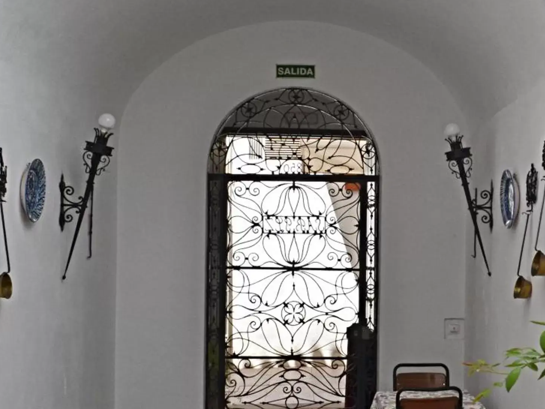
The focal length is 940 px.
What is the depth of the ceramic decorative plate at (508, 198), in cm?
539.1
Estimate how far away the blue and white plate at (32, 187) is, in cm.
475.0
